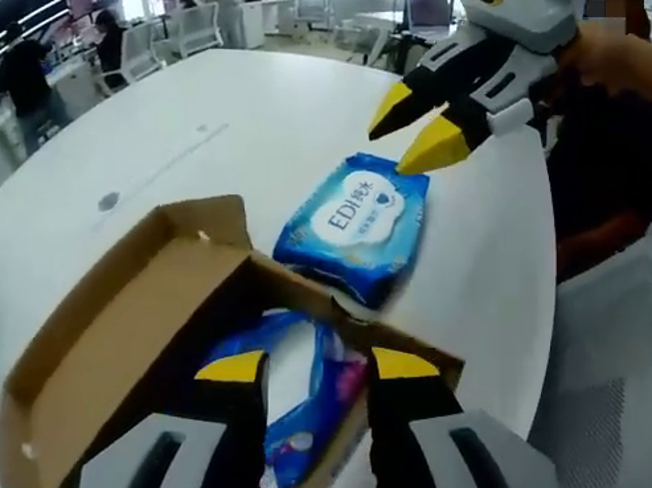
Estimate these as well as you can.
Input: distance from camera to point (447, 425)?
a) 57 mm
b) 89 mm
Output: a) 57 mm
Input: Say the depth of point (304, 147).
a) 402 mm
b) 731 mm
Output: a) 402 mm
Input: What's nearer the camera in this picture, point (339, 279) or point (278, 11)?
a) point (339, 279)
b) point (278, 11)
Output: a) point (339, 279)
